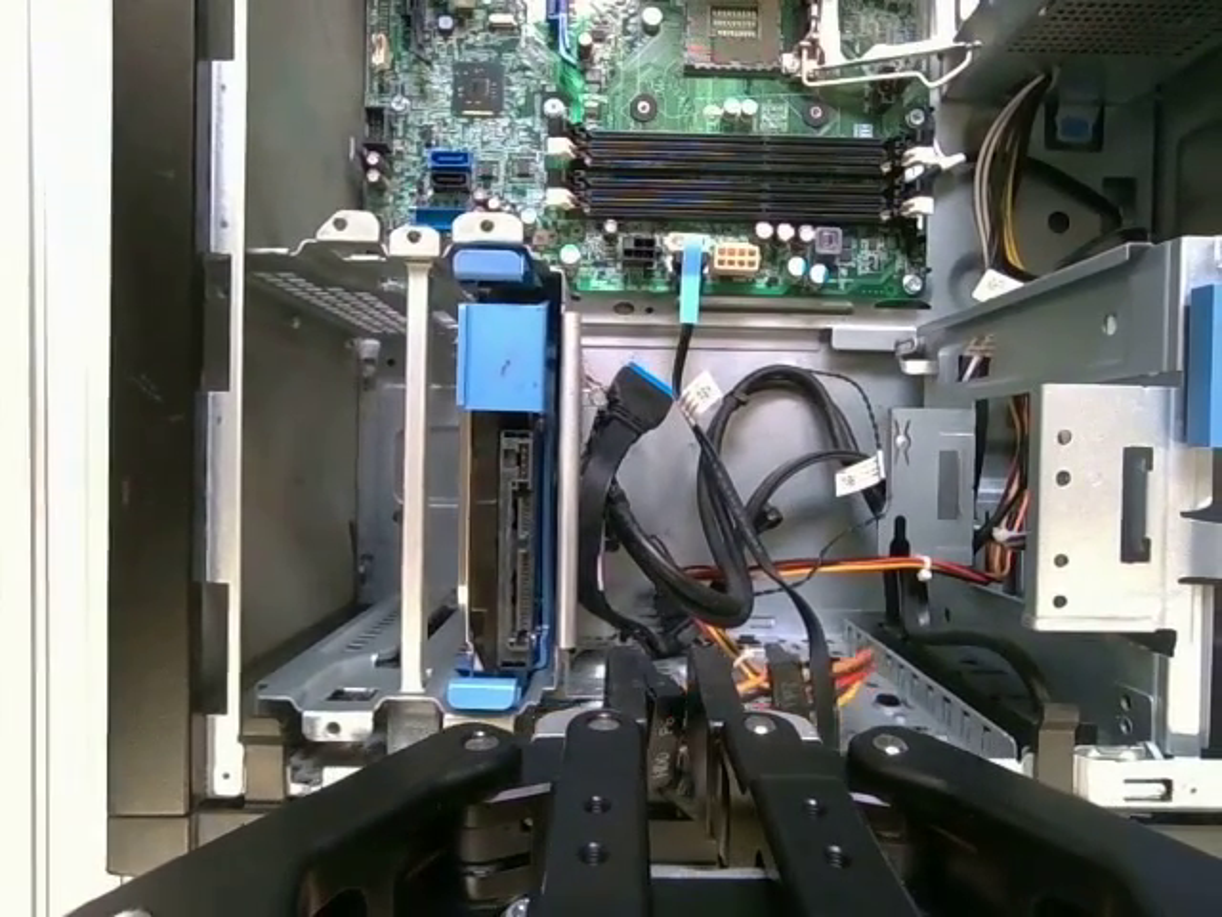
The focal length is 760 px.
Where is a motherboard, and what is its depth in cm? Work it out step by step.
Pixel: (638, 128)
Endpoints: (361, 153), (902, 153)
Apparent size = 902 − 361 = 541 px
Real size ≈ 22.9 cm
Distance from the camera = focal length × real size / apparent size = 760 × 22.9 / 541 = 32.2 cm
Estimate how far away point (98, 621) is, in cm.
34.3
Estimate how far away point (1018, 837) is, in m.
0.09
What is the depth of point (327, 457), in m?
0.29
